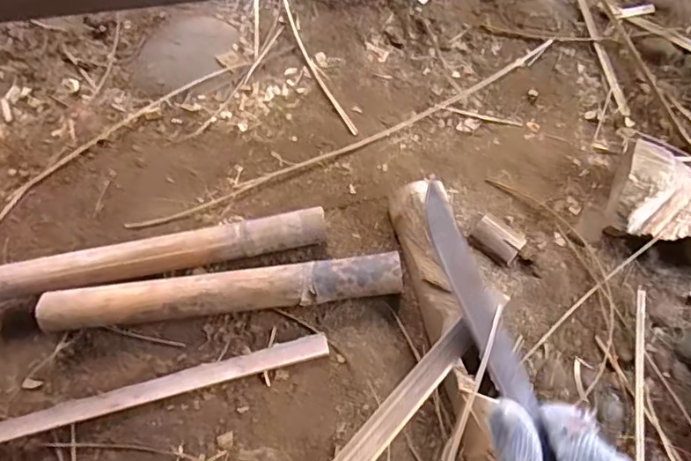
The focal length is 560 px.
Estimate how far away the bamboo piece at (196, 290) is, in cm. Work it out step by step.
Endpoints: (34, 315), (403, 274)
Actual span ≈ 41.0 cm
Apparent span = √((403 - 34)² + (315 - 274)²) = 371 px
Distance from the camera = focal length × actual span / apparent span = 560 × 41.0 / 371 = 61.9 cm
